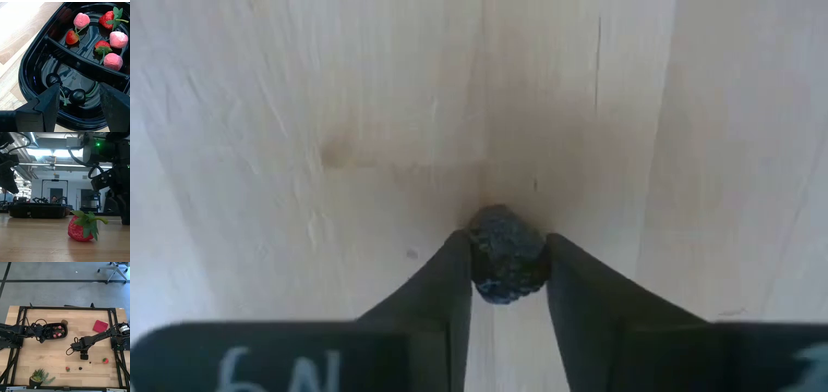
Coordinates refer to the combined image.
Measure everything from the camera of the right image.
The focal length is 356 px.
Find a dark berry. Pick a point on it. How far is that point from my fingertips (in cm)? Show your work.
Where the fingertips would meet: pixel (512, 255), depth: about 10.9 cm
Dark berry: pixel (508, 265), depth: about 9.3 cm
Ahead = object depth - fingertip depth = 9.3 - 10.9 = -1.6 cm
Right of the fingertips: about -0.3 cm
Down from the fingertips: about 0.0 cm
Straight-line distance = sqrt(ahead^2 + right^2 + down^2) = sqrt((-1.6)^2 + (-0.3)^2 + 0.0^2) = 1.6 cm
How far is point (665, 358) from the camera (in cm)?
4.9
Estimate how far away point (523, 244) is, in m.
0.10
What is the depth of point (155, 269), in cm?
10.7
